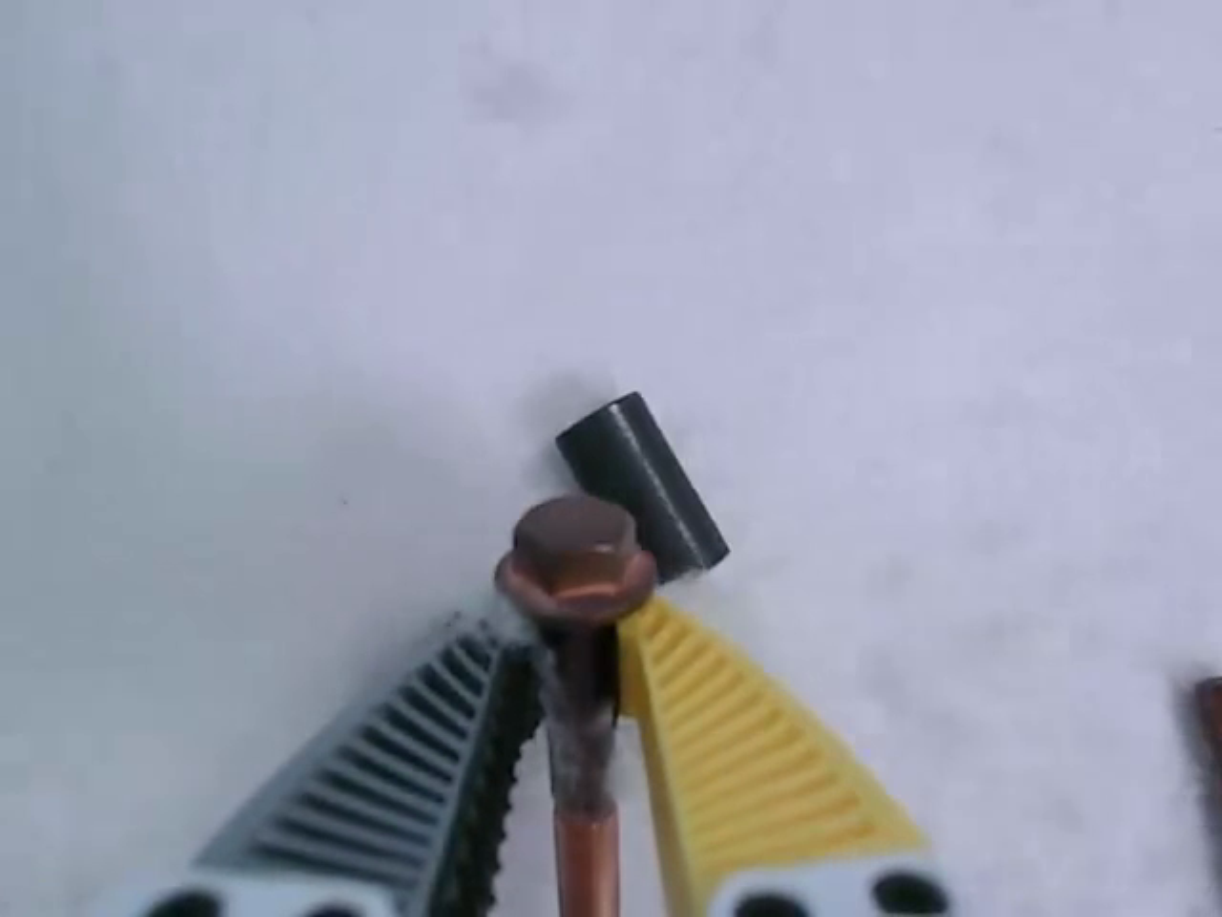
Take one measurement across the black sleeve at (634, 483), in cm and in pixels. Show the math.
Physical size ≈ 3.3 cm
Endpoints: (592, 411), (686, 573)
Size in the image = √((686 - 592)² + (573 - 411)²) = 187 px
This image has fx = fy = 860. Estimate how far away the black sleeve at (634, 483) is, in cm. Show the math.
Distance from the camera = focal length × physical size / size in the image = 860 × 3.3 / 187 = 15.2 cm
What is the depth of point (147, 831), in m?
0.156
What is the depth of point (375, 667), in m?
0.162
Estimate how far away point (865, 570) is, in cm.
17.0
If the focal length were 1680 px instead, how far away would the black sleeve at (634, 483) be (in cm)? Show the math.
Distance from the camera = focal length × physical size / size in the image = 1680 × 3.3 / 187 = 29.6 cm
